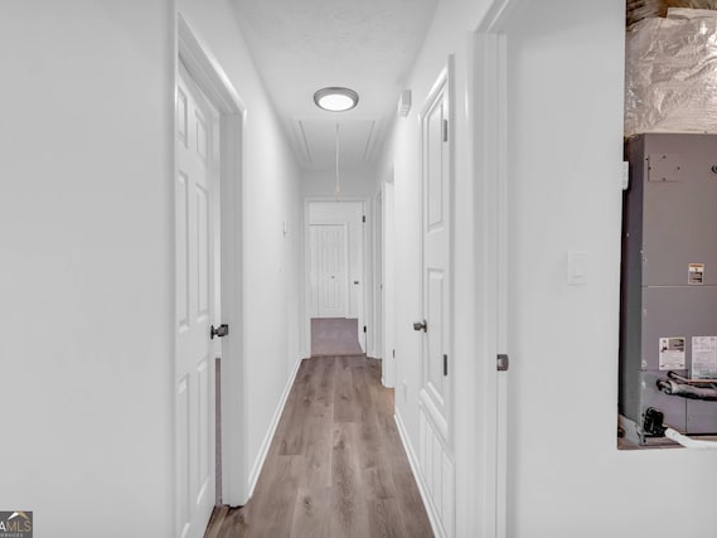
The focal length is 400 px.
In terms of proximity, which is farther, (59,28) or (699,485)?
(699,485)

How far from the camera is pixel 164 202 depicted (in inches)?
46.7

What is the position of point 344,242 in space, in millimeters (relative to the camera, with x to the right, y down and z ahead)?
(-285, -543, 8271)

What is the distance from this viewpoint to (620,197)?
142 centimetres

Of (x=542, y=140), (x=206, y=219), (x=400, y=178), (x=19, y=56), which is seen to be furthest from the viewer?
(x=400, y=178)

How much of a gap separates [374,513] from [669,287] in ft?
5.27

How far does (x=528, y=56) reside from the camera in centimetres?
137

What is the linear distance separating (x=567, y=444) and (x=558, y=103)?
118 cm

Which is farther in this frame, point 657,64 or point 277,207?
point 277,207

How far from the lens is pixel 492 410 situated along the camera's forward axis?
132 centimetres

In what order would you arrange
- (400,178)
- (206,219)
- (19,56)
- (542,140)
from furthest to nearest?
(400,178) → (206,219) → (542,140) → (19,56)

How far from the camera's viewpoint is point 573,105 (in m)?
1.39

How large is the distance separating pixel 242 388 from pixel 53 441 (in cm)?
121

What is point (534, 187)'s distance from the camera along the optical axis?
1377 millimetres

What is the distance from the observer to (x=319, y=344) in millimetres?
5867

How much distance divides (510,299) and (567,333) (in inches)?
9.4

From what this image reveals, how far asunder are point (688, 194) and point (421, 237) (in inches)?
43.4

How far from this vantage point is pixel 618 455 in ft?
4.72

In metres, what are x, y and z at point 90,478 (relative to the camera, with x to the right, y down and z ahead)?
(-0.58, 0.45, 0.87)

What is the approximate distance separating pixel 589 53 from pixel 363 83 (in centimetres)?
156

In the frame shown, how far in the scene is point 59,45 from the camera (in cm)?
77

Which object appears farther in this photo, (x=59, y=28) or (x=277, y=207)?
(x=277, y=207)

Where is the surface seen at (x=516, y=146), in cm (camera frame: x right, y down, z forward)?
(53, -41, 137)
